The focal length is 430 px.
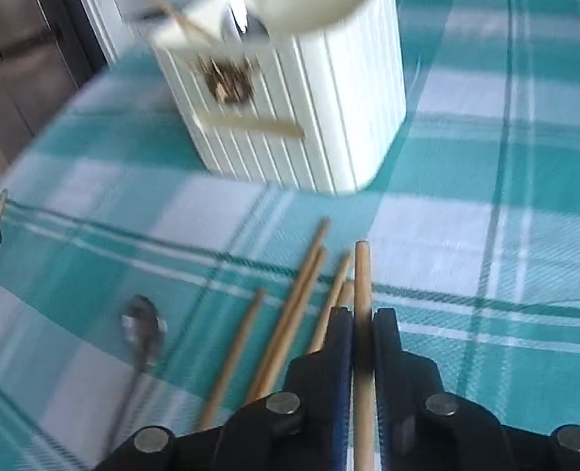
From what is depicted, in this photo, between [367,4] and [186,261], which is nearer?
[367,4]

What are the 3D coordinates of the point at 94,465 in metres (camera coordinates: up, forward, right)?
(-0.143, 0.219, -0.127)

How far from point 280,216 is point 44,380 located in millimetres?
221

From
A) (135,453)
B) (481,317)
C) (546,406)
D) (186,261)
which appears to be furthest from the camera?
(186,261)

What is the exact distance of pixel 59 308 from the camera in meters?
0.31

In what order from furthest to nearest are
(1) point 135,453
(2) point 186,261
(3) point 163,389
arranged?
1. (2) point 186,261
2. (3) point 163,389
3. (1) point 135,453

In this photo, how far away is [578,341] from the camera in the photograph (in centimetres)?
18.9

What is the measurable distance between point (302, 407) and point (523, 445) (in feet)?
0.14

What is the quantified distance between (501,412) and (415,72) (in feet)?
1.08

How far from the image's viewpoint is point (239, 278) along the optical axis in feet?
0.93

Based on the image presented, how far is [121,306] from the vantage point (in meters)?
0.30

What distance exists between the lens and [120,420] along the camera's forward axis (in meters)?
0.24

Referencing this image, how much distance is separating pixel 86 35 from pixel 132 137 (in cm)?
55.1

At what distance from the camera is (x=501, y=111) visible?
322 millimetres

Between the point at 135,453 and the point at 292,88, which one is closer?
the point at 135,453

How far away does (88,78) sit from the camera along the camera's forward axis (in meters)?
0.91

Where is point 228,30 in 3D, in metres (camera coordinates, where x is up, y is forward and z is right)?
(0.174, 0.337, -0.059)

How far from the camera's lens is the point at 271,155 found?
0.31m

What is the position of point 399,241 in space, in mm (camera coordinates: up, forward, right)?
(-4, 269, 70)

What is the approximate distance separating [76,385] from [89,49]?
2.707ft

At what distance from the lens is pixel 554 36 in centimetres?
38.2

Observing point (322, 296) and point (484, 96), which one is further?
point (484, 96)

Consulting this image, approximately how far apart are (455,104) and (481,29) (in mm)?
169
